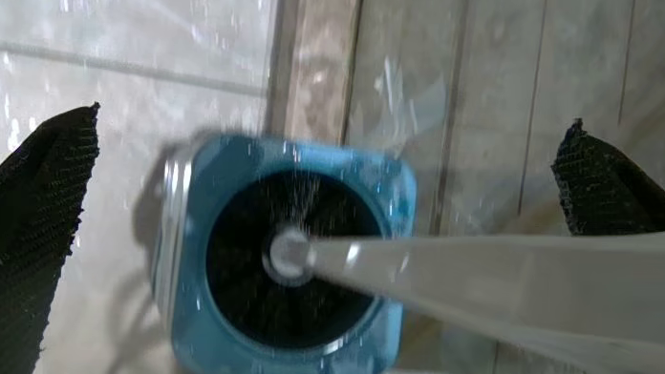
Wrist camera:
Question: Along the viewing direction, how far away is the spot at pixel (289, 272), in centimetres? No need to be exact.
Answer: Around 27 centimetres.

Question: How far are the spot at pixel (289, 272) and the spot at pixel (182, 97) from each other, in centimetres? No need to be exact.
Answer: Around 19 centimetres.

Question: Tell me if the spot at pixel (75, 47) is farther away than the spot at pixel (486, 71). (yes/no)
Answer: No.

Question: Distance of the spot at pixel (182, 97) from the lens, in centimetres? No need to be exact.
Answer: Around 41 centimetres.

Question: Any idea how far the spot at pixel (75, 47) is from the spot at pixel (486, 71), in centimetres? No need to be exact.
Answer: Around 30 centimetres.

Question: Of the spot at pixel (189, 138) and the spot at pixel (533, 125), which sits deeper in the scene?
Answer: The spot at pixel (533, 125).

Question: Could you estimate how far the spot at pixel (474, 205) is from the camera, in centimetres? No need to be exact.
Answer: Around 47 centimetres.

